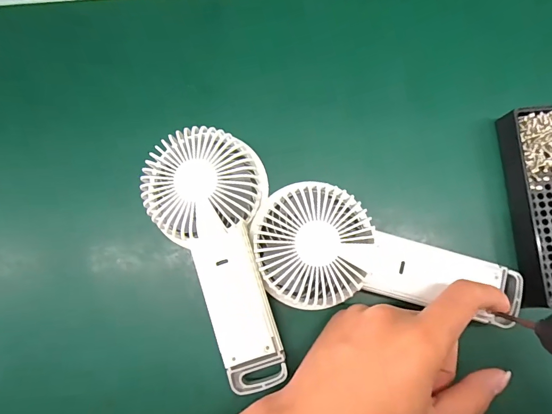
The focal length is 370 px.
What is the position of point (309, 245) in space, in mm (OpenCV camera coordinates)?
(21, 24, 231)

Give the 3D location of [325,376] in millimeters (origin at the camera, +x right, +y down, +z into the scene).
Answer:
(27, 94, 203)

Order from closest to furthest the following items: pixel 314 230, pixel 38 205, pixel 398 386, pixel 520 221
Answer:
pixel 398 386, pixel 314 230, pixel 520 221, pixel 38 205

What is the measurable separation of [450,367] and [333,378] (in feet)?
0.258

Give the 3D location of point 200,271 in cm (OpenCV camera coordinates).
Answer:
(-5.1, 4.3, 24.7)

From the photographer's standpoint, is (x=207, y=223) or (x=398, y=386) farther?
(x=207, y=223)

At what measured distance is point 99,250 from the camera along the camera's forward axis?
294 millimetres

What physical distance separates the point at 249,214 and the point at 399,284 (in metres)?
0.108

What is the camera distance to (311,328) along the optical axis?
265 millimetres

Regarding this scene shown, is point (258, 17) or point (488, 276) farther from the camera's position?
point (258, 17)

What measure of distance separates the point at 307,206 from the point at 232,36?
0.158 m

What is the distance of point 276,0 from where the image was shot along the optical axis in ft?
1.009

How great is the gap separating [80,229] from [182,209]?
108 mm

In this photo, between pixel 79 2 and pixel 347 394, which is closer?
pixel 347 394

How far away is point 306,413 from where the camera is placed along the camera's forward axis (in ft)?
0.641

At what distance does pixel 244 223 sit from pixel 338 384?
114mm

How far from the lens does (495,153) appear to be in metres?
0.275

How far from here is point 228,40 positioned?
30.2 centimetres

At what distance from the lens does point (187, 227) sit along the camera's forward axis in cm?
24.2

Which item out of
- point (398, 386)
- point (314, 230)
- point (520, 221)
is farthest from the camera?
point (520, 221)

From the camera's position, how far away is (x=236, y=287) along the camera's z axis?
241 mm

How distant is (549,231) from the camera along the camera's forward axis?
25.3cm
